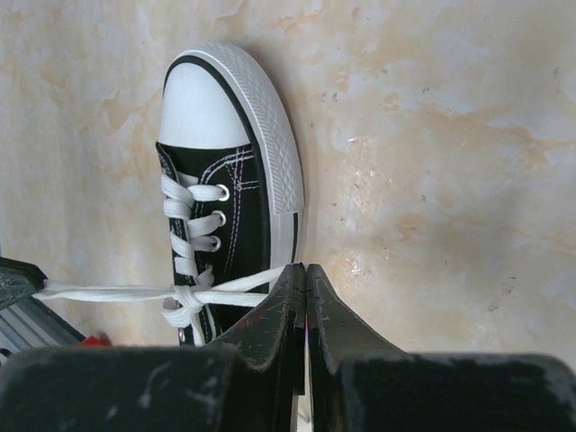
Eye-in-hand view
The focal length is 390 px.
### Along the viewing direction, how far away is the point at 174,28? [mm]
264

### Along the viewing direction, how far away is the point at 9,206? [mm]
526

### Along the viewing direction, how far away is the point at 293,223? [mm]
211

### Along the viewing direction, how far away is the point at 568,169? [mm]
135

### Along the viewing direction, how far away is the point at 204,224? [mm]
214

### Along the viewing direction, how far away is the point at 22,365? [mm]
34

